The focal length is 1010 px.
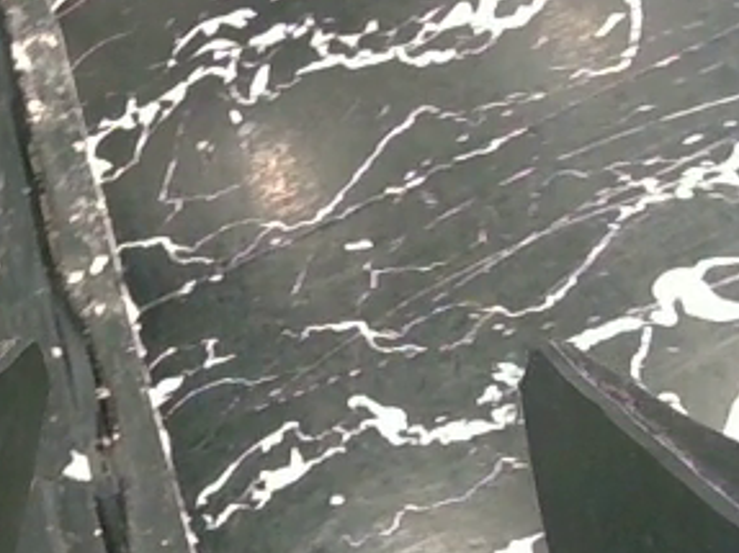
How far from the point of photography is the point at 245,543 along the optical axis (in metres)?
0.333

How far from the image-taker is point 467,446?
32.0cm

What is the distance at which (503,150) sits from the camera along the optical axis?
0.348 metres

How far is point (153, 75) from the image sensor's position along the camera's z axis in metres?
0.407

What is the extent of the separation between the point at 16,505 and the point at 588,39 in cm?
27.3

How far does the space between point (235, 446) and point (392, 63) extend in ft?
0.491

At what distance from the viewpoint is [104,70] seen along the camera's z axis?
1.367 feet

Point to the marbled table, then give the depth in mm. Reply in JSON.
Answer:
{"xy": [704, 70], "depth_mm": 334}

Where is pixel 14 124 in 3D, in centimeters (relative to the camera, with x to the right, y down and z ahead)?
(-15.6, -6.7, 42.9)

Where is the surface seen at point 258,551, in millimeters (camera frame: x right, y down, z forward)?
(-36, 89, 331)

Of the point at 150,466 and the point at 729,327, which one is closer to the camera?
the point at 729,327

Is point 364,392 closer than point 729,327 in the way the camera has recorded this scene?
No

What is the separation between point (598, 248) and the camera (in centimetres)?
32.7

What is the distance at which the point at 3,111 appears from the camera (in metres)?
0.433

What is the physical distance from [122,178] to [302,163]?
7.8 cm

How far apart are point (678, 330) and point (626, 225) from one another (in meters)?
0.037

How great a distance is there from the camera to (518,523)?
308 millimetres

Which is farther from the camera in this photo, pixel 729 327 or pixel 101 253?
pixel 101 253
